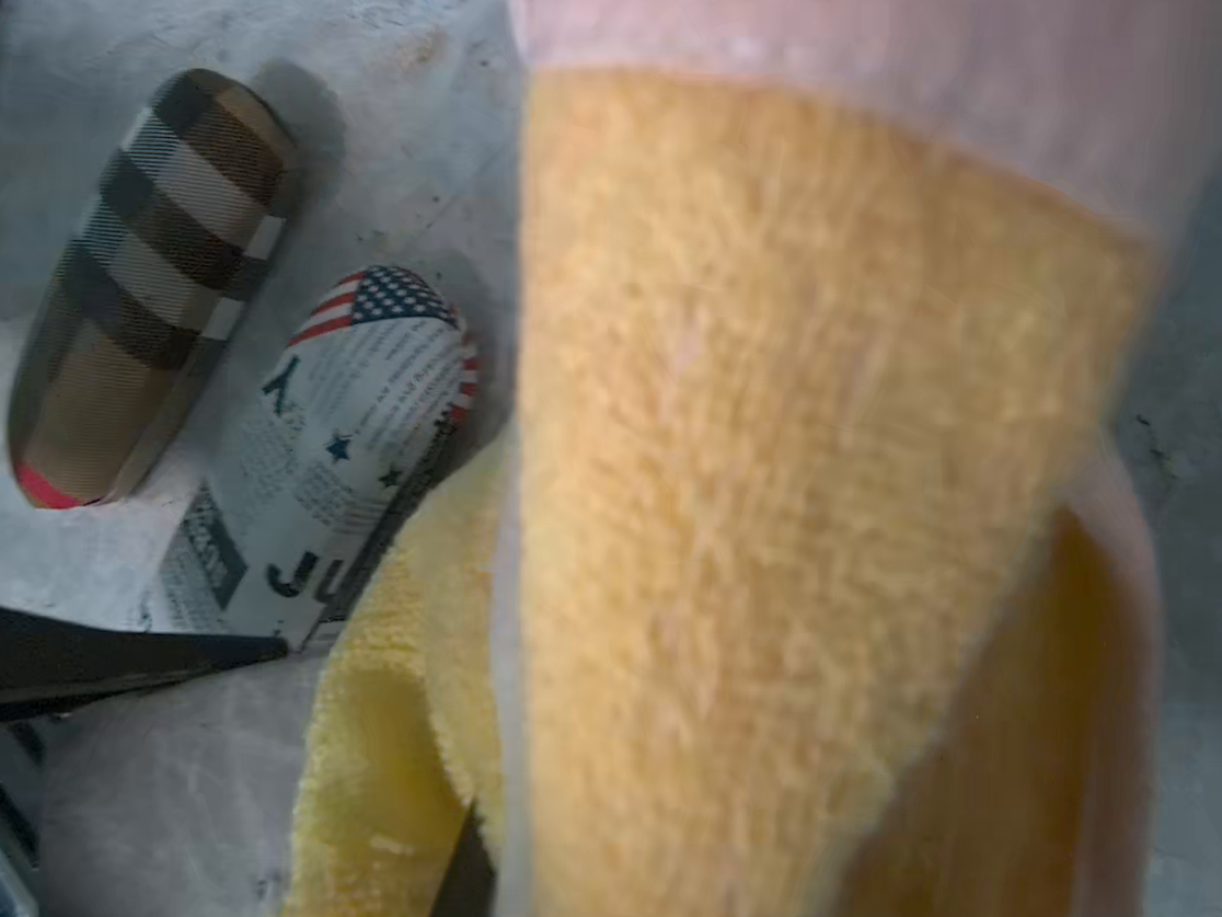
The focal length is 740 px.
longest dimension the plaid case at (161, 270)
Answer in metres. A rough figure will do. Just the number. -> 0.16
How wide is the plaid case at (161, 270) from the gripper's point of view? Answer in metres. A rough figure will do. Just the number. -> 0.06
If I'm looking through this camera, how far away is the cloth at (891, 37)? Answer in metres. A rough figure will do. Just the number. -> 0.05
